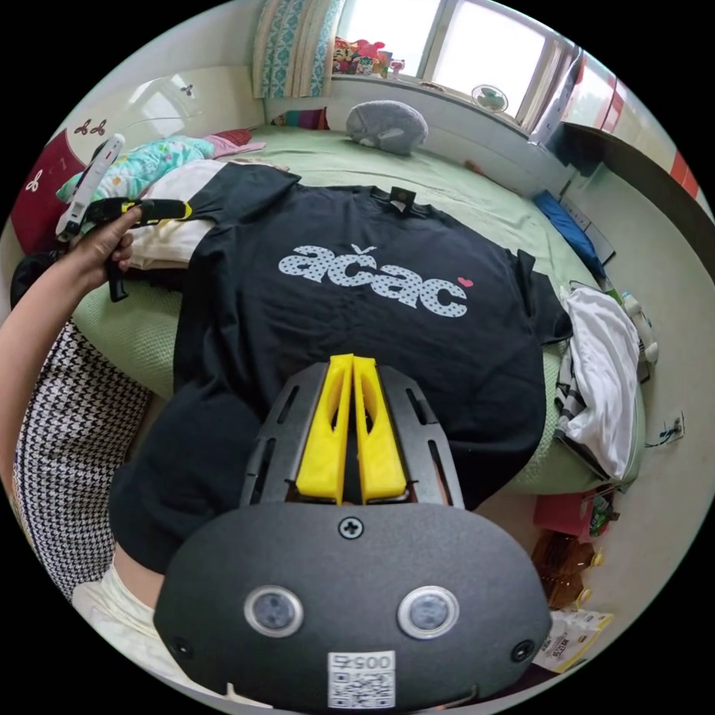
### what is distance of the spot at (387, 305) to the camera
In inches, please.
Somewhere near 11.2 inches.

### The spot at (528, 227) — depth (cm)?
I'd say 57.8 centimeters.

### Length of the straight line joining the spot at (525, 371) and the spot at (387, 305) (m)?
Roughly 0.224 meters in a straight line.

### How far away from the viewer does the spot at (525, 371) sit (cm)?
The depth is 25.4 centimeters.

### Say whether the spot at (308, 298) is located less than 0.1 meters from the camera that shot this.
no

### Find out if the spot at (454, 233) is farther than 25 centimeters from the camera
yes

